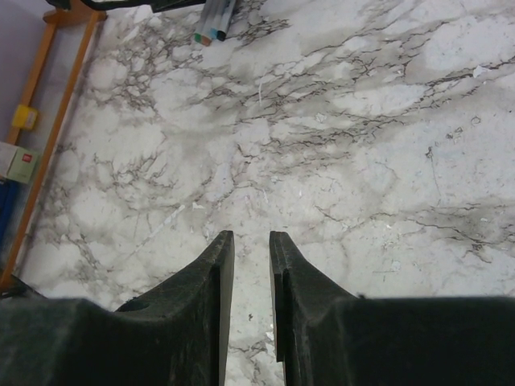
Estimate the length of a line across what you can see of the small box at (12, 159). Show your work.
Real size: about 5.5 cm
Edge pixels: (7, 178), (17, 146)
Size in pixels = sqrt((17 - 7)^2 + (178 - 146)^2) = 34 px
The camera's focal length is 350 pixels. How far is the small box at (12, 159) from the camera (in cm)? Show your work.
Distance = focal length * real size / size in pixels = 350 * 5.5 / 34 = 56.6 cm
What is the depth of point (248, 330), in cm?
29.9
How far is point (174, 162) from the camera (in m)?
0.406
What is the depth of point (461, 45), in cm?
25.5
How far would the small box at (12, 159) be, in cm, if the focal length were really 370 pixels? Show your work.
Distance = focal length * real size / size in pixels = 370 * 5.5 / 34 = 59.9 cm
